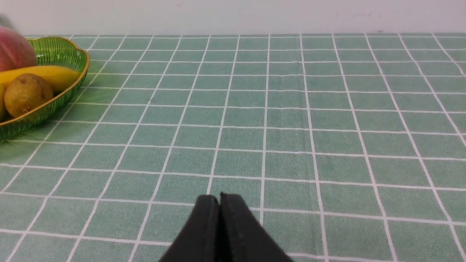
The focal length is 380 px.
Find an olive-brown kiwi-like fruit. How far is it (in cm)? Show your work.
Pixel: (28, 94)
Endpoints: (17, 76), (35, 109)
Apparent span = sqrt((35 - 17)**2 + (109 - 76)**2) = 38 px
Actual span ~ 4.5 cm
Depth = focal length * actual span / apparent span = 380 * 4.5 / 38 = 45.0 cm
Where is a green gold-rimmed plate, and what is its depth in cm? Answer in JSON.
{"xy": [55, 49], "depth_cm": 55.7}
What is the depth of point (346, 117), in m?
0.427
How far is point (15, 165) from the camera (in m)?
0.394
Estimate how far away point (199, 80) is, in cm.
51.5
